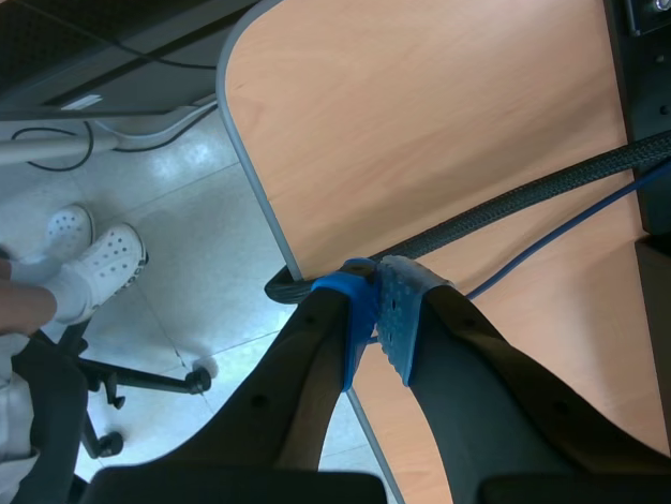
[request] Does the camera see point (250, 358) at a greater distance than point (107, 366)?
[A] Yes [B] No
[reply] A
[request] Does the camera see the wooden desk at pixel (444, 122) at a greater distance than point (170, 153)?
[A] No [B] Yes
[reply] A
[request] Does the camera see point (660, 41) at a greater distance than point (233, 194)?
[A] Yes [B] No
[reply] B
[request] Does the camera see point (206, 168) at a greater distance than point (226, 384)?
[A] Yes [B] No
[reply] B
